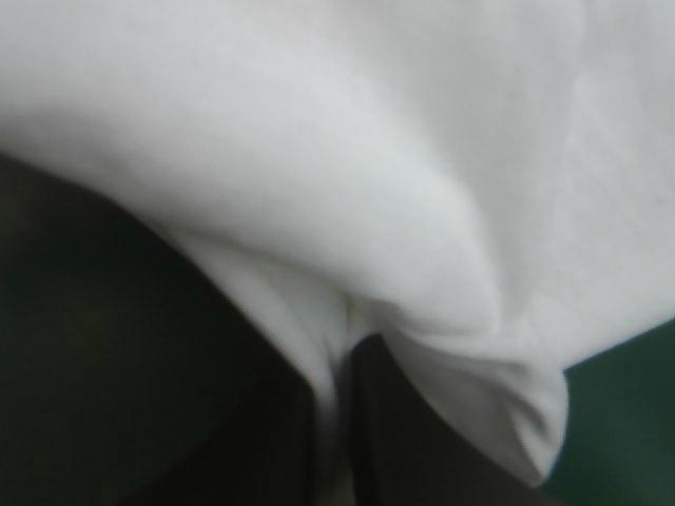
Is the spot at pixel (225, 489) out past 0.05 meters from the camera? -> yes
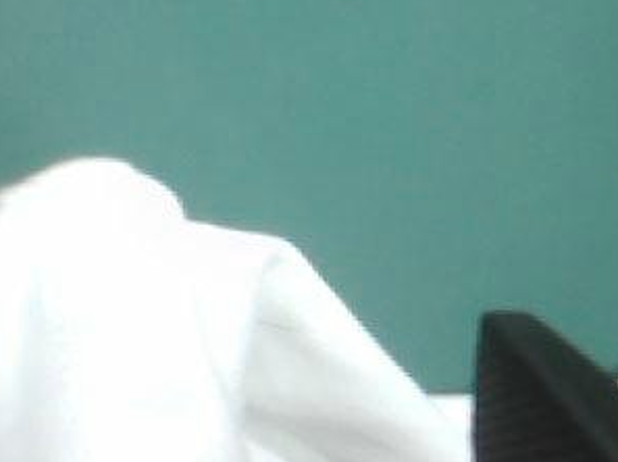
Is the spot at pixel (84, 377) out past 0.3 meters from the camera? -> no
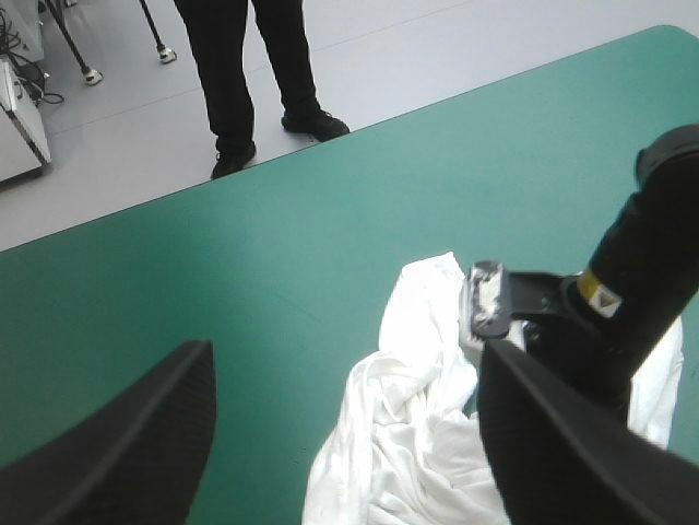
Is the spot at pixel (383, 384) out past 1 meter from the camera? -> no
